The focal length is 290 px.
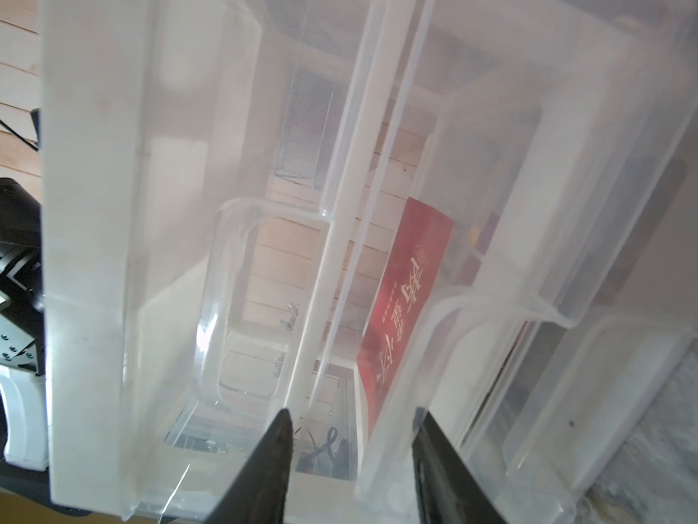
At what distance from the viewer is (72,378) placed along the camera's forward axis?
11.2cm

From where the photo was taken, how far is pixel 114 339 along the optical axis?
10.8 centimetres

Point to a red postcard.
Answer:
(406, 308)

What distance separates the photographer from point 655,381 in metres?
0.112

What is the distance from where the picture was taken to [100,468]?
0.128 m

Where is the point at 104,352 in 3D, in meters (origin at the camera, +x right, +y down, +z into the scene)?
(-0.089, 0.031, 0.109)

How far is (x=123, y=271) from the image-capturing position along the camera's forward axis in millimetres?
100

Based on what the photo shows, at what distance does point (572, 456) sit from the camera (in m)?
0.136

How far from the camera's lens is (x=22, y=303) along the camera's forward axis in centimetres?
26.2

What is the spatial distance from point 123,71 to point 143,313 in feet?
0.257

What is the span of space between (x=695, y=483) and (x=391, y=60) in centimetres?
16.0

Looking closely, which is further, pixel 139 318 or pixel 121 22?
pixel 139 318

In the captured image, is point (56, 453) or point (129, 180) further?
point (56, 453)

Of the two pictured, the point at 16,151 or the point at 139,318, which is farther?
the point at 16,151

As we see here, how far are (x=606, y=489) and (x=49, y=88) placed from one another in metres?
0.235

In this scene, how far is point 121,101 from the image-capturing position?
0.277 ft

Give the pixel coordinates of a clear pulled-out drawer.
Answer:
(465, 318)

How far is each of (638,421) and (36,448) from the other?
0.532 m

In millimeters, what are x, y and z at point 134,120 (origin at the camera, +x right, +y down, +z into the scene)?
(-62, -38, 86)
